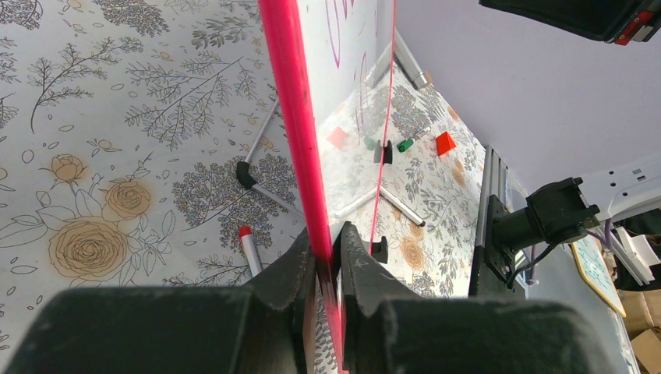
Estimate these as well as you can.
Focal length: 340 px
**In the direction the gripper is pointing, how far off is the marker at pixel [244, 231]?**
2.5 in

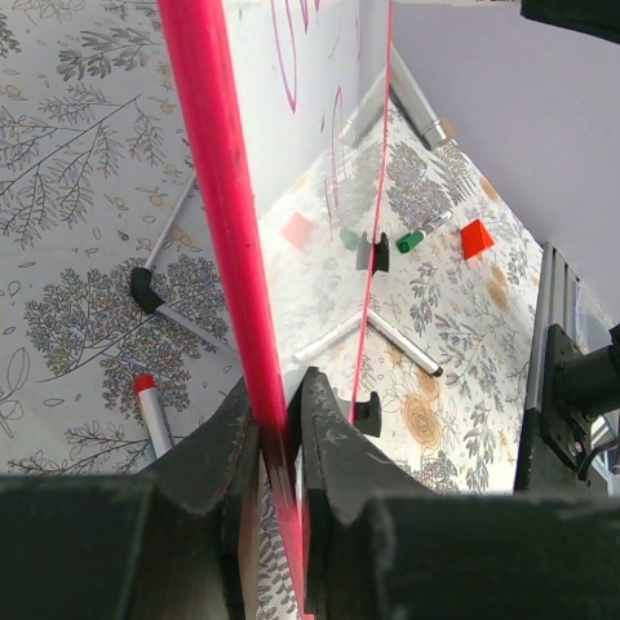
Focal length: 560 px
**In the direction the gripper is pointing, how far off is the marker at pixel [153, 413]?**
2.0 in

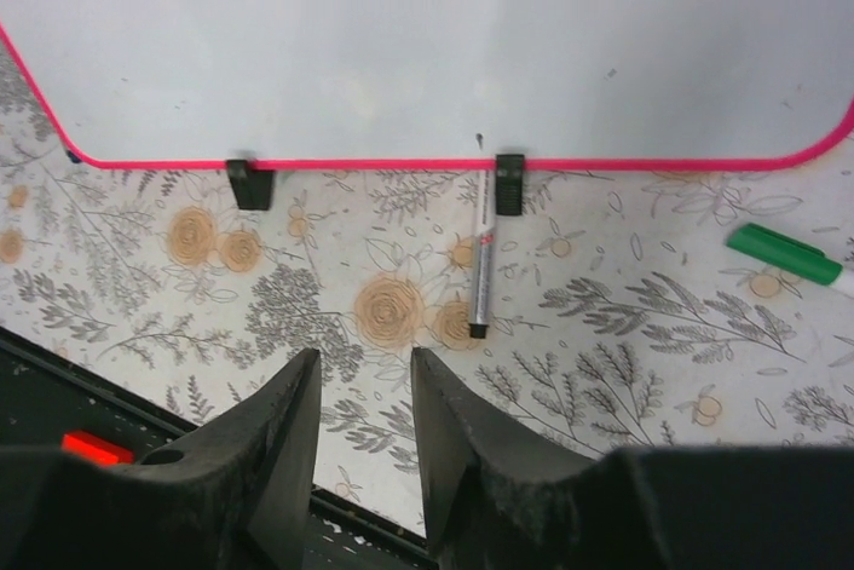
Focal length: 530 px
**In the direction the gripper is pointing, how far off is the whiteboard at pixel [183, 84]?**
7.4 in

